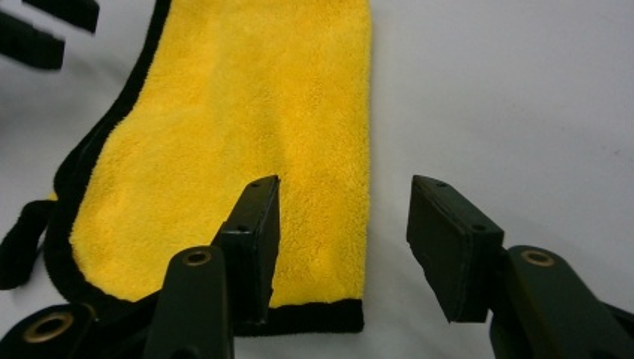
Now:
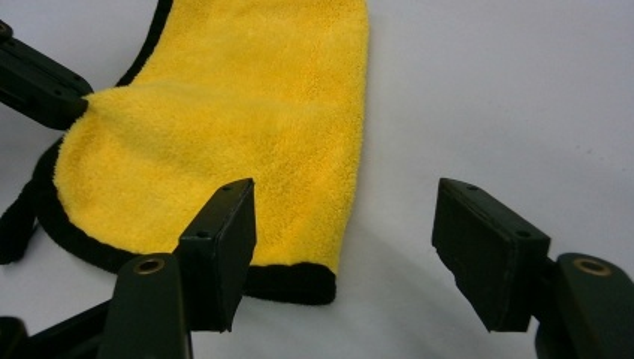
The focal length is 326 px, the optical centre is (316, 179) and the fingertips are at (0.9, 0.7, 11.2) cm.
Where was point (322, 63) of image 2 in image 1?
[323, 68]
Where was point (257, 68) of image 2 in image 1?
[257, 75]
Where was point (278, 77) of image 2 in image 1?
[278, 84]
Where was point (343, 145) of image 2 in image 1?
[354, 161]
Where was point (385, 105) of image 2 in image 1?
[390, 108]
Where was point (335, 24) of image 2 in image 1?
[336, 23]
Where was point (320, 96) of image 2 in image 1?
[323, 104]
